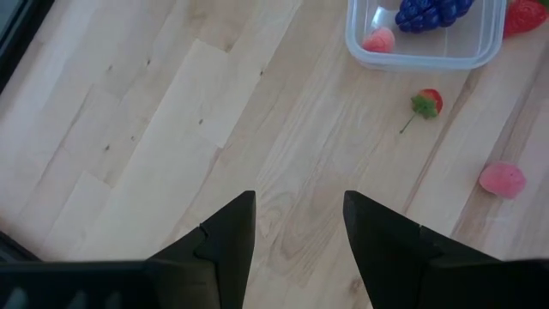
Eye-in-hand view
Should the jaws be shifted right to match up with the small pink round fruit @ column 502, row 180? -> Yep.
how far ahead along the gripper direction is the small pink round fruit @ column 502, row 180 -> 0.117 meters.
